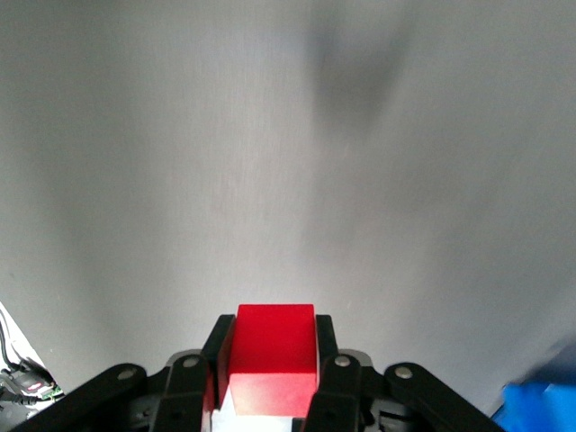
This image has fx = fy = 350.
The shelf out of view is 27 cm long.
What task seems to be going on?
A robot gripper seems to be picking up or moving a red block.
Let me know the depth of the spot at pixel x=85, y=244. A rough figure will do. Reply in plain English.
The distance between the lens and the spot at pixel x=85, y=244 is 307 millimetres.
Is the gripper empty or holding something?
The gripper is holding a red block.
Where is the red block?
The red block is between the black gripper's fingers.
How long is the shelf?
27 cm
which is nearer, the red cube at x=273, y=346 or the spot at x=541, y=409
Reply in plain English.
In the depth comparison of the red cube at x=273, y=346 and the spot at x=541, y=409, the closer one is the red cube.
